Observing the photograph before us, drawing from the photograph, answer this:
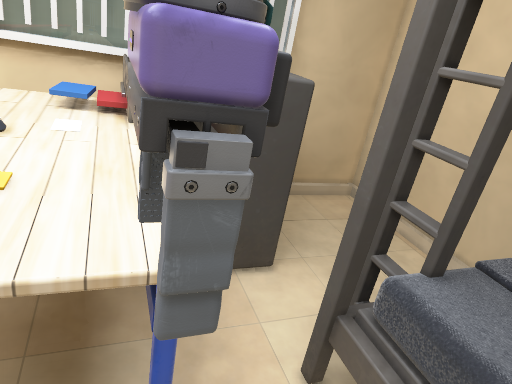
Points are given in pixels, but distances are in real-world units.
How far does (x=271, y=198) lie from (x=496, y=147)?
1.016 m

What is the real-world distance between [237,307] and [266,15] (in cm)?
161.7

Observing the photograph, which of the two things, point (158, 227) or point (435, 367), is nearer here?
point (158, 227)

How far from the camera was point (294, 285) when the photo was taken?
188.6 centimetres

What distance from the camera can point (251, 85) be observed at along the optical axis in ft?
0.434

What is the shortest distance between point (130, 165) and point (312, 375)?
994 millimetres

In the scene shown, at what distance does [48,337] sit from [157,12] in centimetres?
155.4

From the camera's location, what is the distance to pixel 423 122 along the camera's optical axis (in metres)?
1.157

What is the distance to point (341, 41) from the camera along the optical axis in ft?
8.700

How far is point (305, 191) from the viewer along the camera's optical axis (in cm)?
304.2

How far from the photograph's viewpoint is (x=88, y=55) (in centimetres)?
213.0

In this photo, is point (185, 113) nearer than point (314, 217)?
Yes

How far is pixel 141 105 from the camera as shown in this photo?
123 millimetres

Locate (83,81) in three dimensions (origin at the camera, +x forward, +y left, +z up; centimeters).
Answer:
(218.0, 105.5, 67.6)

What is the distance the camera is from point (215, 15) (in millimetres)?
122

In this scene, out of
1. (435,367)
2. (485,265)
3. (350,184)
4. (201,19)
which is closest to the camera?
(201,19)

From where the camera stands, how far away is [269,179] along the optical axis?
1.738 metres

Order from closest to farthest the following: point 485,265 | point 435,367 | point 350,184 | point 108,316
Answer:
point 435,367, point 485,265, point 108,316, point 350,184

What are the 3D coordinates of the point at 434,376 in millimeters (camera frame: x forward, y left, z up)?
(925, -463, -479)

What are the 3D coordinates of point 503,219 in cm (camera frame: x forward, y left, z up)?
(203.3, -141.1, -15.7)

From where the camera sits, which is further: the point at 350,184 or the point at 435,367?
the point at 350,184

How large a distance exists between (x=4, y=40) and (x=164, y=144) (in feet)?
7.932

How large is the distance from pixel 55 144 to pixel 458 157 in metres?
1.202
